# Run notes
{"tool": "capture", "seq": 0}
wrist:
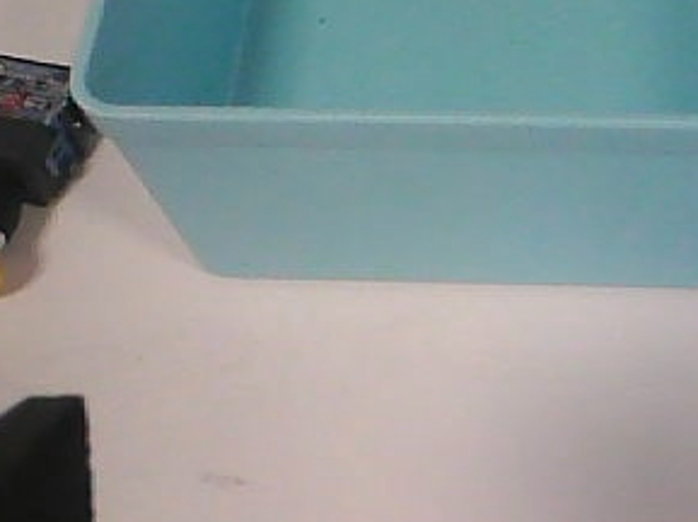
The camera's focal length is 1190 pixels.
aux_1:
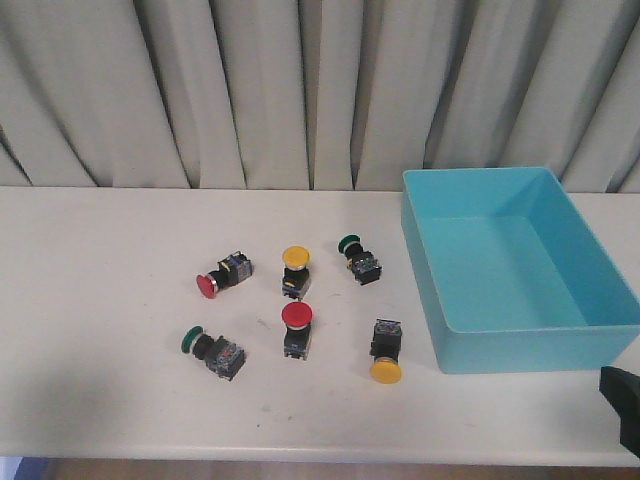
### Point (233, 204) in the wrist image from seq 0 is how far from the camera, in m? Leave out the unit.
0.342

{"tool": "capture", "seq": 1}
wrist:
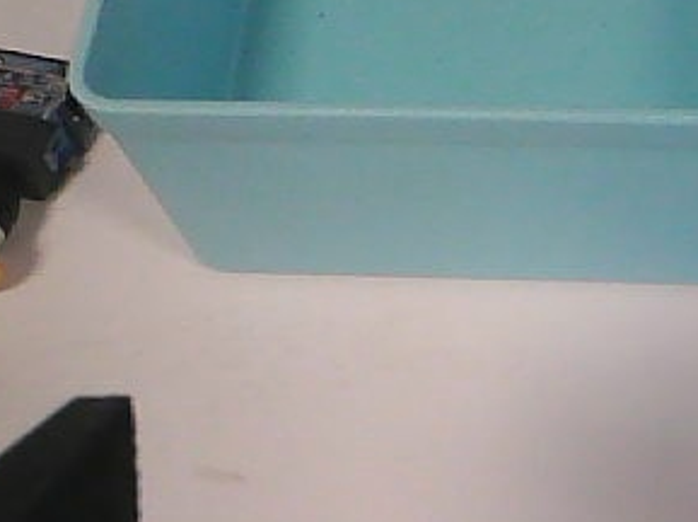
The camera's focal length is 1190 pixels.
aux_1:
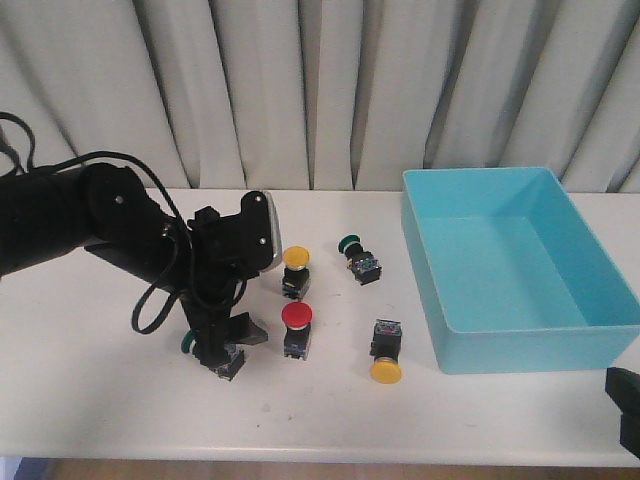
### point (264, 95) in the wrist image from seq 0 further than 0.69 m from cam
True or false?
false

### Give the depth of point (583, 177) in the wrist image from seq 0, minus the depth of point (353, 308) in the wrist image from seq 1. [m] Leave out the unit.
-0.072

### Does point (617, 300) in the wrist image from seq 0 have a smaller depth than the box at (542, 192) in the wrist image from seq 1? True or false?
false

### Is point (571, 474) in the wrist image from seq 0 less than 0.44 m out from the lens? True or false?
true

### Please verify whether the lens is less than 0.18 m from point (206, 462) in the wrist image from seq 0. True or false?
false

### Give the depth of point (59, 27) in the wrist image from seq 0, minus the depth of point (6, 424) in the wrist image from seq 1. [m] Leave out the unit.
0.080

